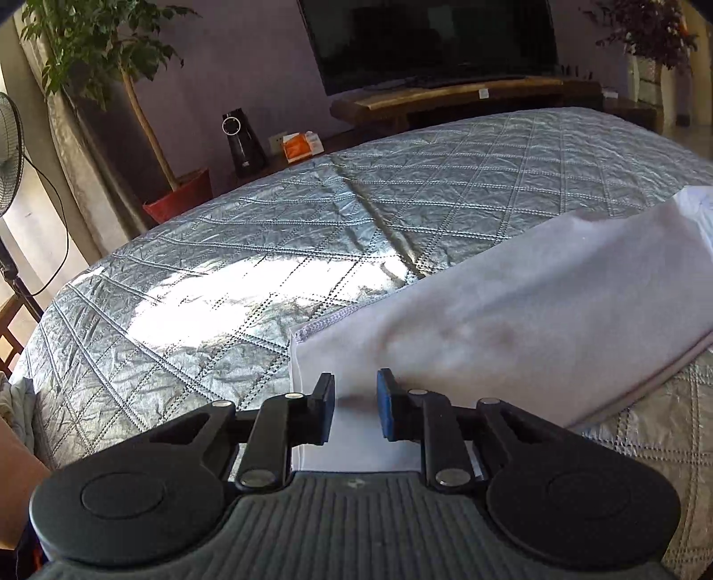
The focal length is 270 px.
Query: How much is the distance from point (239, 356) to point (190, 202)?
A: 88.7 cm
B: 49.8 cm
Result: A
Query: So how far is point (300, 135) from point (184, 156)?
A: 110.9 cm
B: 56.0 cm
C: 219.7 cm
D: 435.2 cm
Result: B
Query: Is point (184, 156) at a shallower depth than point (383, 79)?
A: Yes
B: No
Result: B
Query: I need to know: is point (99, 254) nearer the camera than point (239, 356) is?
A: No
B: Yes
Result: A
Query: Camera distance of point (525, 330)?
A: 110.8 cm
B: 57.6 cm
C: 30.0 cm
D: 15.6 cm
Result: D
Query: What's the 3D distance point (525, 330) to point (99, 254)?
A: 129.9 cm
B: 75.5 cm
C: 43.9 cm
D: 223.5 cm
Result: A
